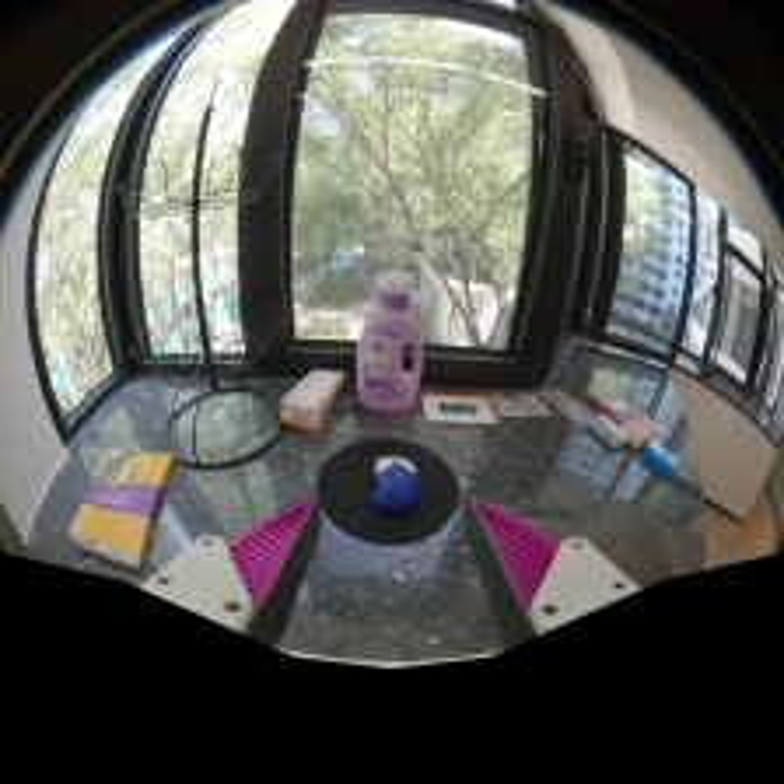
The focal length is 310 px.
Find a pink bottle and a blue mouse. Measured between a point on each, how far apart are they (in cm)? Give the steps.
Pink bottle: at (383, 383), depth ≈ 59.2 cm
Blue mouse: at (397, 488), depth ≈ 39.2 cm
Gap across the image ≈ 14.6 cm
Depth gap = 59.2 − 39.2 = 20.0 cm
Straight-line distance = √(gap across the image² + depth gap²) = √(14.6² + 20.0²) = 24.8 cm
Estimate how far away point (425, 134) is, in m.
0.487
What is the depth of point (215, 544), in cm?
8.8
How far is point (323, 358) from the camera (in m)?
0.682
